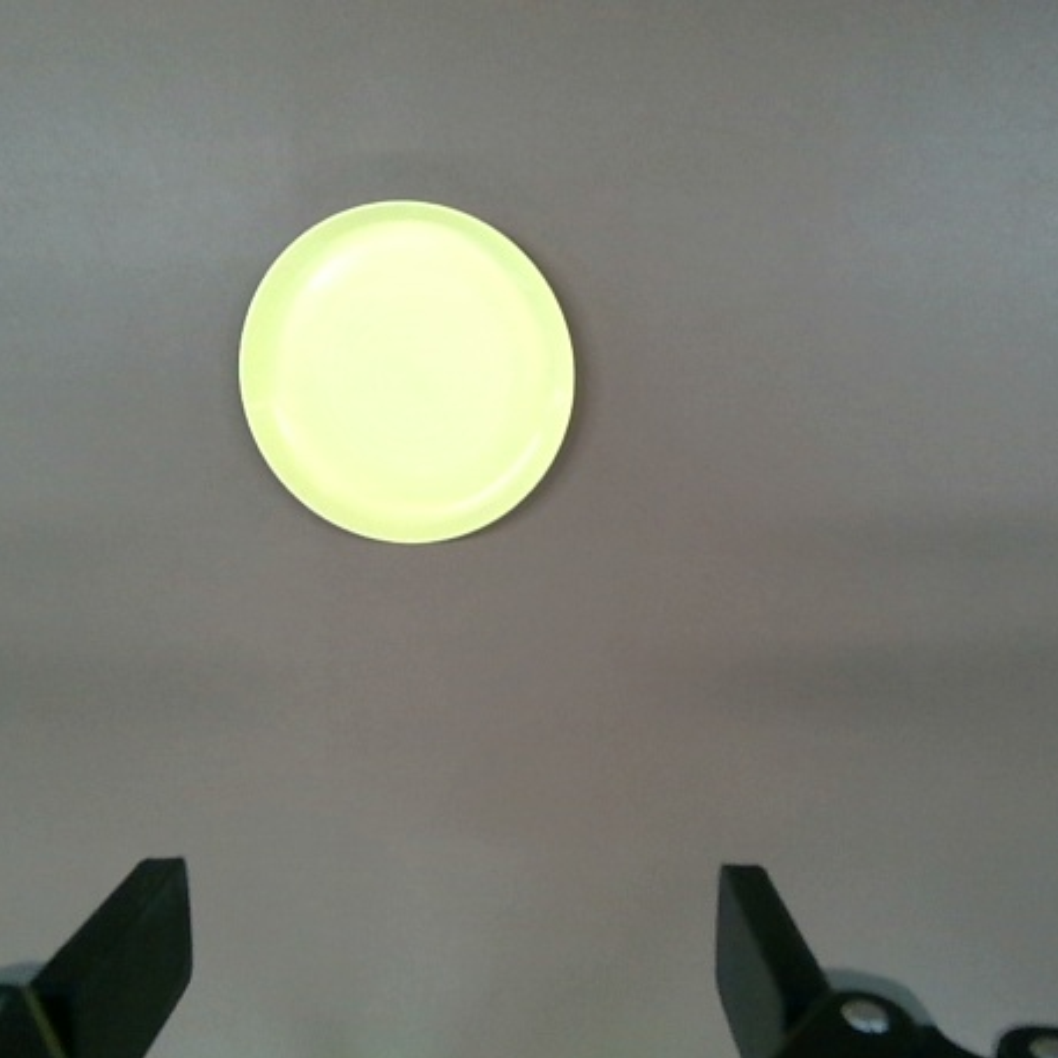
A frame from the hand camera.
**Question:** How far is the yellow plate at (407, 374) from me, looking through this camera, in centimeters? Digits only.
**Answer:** 50.2

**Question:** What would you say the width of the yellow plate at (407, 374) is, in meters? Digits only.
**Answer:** 0.185

